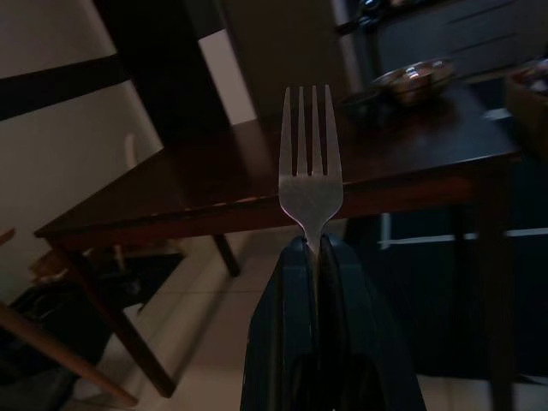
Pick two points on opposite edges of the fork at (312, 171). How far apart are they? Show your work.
Real size ≈ 2.2 cm
Opposite edges: (279, 173), (341, 170)
Apparent size = √((341 - 279)² + (173 - 170)²) = 62 px
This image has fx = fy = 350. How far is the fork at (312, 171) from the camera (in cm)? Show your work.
Depth = focal length × real size / apparent size = 350 × 2.2 / 62 = 12.4 cm
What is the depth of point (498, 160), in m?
0.46
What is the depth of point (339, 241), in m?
0.10
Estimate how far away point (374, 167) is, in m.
0.55
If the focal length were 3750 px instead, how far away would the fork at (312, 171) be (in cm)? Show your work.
Depth = focal length × real size / apparent size = 3750 × 2.2 / 62 = 133.1 cm
